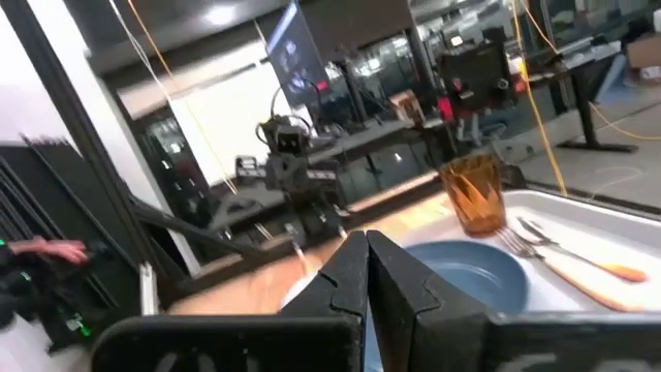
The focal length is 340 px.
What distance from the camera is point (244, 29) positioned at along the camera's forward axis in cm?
332.5

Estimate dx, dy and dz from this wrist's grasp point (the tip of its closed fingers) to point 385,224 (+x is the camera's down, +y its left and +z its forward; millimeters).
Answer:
(65, -97, 632)

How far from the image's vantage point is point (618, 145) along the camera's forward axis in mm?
2889

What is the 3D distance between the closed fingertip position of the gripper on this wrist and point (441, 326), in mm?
59

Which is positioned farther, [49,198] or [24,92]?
[24,92]

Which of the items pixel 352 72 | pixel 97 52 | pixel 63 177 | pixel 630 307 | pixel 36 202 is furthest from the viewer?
pixel 97 52

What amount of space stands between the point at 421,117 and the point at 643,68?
2977mm

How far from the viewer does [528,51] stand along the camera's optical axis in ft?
9.057

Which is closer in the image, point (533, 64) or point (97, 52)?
point (533, 64)

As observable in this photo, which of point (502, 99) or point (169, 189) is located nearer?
point (502, 99)

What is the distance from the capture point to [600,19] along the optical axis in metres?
3.626

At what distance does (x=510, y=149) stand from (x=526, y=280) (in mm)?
3865

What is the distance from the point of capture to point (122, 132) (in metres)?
3.286

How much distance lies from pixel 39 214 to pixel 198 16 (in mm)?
2173

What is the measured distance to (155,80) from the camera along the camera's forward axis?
10.974ft

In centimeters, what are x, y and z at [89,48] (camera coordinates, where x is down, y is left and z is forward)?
(-131.2, 234.4, 313.1)

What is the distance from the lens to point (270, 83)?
3.289 m

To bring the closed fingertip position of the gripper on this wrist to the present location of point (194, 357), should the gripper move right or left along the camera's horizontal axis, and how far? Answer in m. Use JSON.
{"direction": "left", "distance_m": 0.026}

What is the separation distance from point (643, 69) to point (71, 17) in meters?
5.951

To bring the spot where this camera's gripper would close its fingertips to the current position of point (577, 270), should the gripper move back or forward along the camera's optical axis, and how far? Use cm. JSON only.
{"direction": "forward", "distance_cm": 26.6}

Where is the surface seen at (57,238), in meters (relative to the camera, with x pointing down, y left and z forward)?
(0.365, 1.987, 2.350)

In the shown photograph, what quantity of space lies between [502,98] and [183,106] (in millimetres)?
2797

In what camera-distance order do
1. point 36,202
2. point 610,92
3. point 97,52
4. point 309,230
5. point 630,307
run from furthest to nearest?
point 610,92 → point 97,52 → point 36,202 → point 309,230 → point 630,307

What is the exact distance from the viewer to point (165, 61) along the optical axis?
328.7 cm

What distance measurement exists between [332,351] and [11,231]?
10.576 ft

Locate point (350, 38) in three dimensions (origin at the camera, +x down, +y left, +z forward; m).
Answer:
(-1.573, -0.145, 3.549)

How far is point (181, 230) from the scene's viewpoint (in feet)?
2.389
